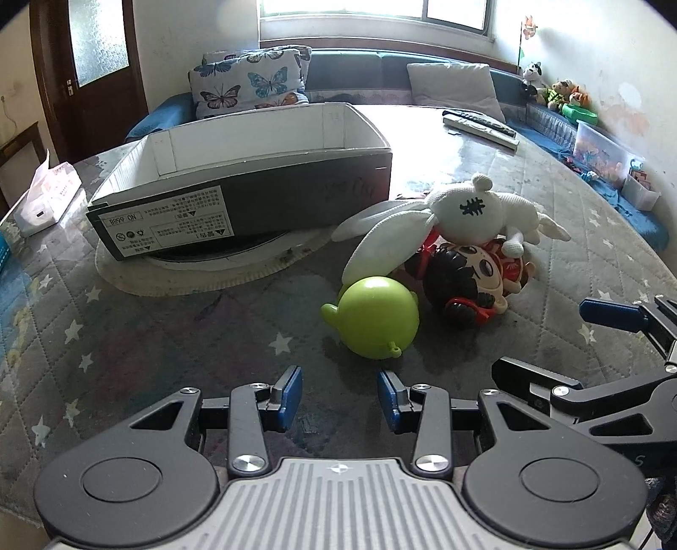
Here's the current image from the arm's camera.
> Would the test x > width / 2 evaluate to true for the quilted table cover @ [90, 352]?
no
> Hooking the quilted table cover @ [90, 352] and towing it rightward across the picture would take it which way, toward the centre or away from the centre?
toward the centre
